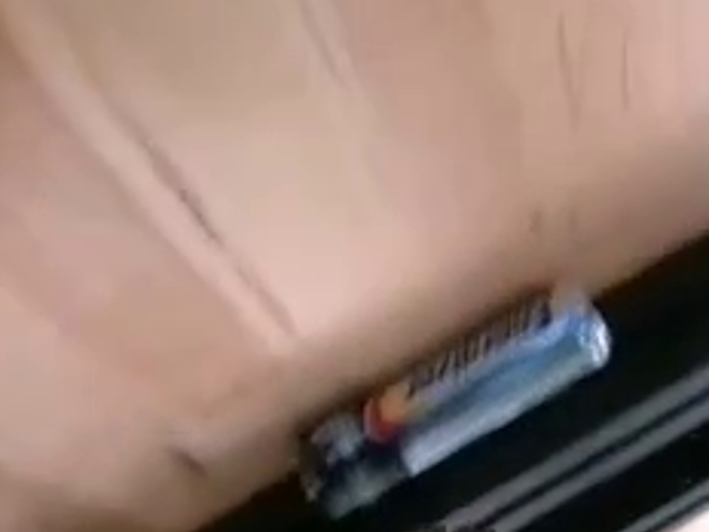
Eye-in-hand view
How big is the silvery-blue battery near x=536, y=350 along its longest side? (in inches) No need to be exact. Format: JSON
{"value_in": 2}
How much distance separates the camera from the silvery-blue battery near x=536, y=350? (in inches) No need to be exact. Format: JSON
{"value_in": 6}
